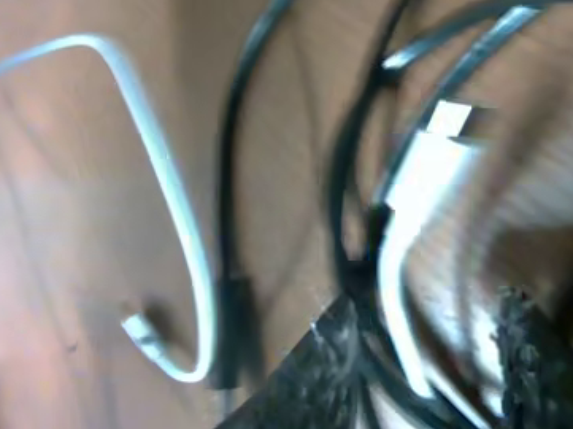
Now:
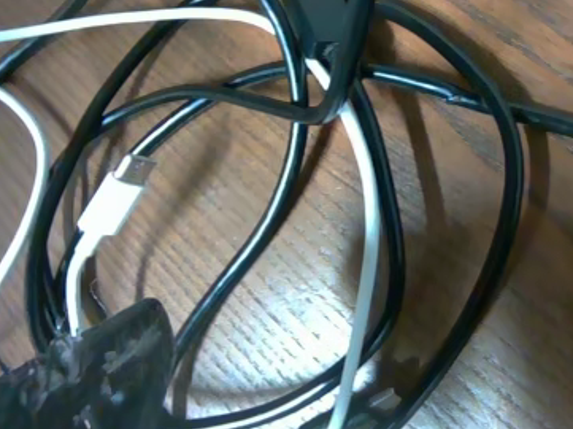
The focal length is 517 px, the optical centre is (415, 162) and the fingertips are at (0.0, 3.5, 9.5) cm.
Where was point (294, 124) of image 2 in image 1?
out of view
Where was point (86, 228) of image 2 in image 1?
[395, 207]
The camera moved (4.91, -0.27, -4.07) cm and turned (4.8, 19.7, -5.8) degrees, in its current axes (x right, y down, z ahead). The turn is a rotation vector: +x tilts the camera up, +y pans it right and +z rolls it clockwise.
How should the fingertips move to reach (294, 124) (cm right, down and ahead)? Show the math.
Match in image 1: out of view, so can't triangulate
Estimated depth ≈ 13.6 cm
Right of the camera = (x - centre x) × depth / focal length = (294 - 415) × 13.6 / 517 = -3.2 cm
Down from the camera = (y - centre y) × depth / focal length = (124 - 162) × 13.6 / 517 = -1.0 cm
From the fingertips = (right, down, depth) - fingertips = (-3.2, -1.0, 13.6) - (0.0, 3.5, 9.5) = (-3.2, -4.5, 4.1) cm
If I closed now, would that point be between the fingertips? no
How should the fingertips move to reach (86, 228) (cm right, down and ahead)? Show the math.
Match in image 1: (395, 207)
Lens distortion: small
With the camera's turn undone = (395, 207) rotated by (-4.8, -19.7, 5.8) degrees = (198, 245)
Parallax in x = 198 - 86 = 112 px
Pixels from centre = 198 - 415 = -217 px
Depth = (focal length × move right - pixels from centre × move ahead) / parallax = (517 × 4.91 - (-217) × (-4.07)) / 112 = (2538.47 - 883.19) / 112 = 1655.28 / 112 = 14.8 cm
Right of the camera = (x - centre x) × depth / focal length = (86 - 415) × 14.8 / 517 = -9.4 cm
Down from the camera = (y - centre y) × depth / focal length = (228 - 162) × 14.8 / 517 = 1.9 cm
From the fingertips = (right, down, depth) - fingertips = (-9.4, 1.9, 14.8) - (0.0, 3.5, 9.5) = (-9.4, -1.6, 5.3) cm
If I closed now, would that point be between the fingertips? no
